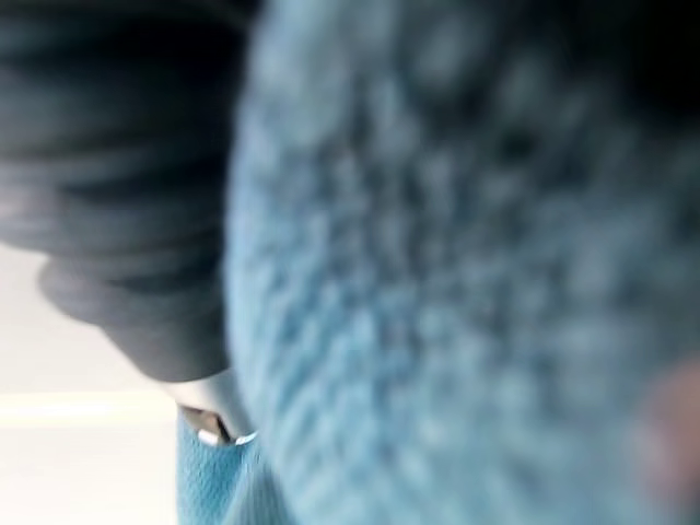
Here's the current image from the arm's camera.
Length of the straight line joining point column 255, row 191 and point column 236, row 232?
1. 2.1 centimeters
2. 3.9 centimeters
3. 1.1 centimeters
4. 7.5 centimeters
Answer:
3
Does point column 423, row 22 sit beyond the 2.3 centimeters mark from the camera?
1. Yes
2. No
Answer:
1
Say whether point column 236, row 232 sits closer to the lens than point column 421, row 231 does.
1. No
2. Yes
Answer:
1
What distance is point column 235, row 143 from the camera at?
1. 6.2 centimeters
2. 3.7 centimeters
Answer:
1
